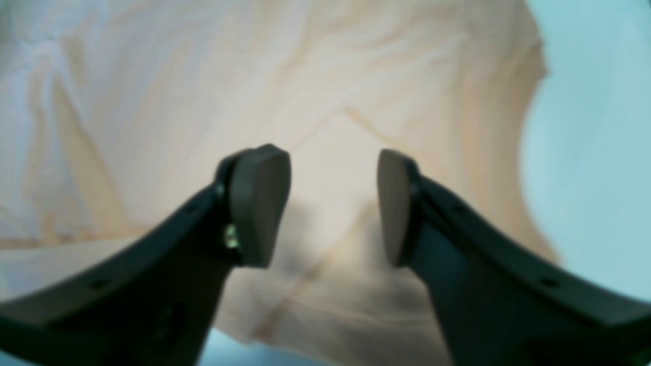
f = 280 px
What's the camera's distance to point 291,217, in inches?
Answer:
7.6 in
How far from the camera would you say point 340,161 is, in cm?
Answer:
19.9 cm
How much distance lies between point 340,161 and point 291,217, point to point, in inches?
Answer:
2.1 in
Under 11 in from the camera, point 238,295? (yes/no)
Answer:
yes
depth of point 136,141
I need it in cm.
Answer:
22.7 cm
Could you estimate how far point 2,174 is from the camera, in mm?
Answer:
242 mm
